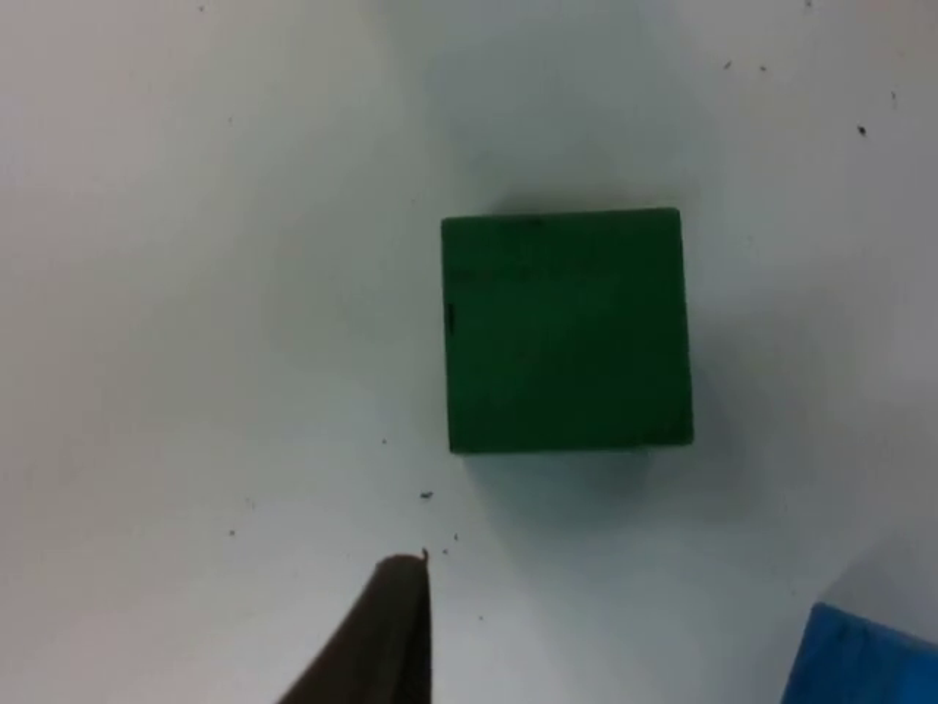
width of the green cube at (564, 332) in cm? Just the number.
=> 4.8
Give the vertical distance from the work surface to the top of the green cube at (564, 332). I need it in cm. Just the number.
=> 4.8
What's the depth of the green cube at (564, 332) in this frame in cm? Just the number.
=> 18.1
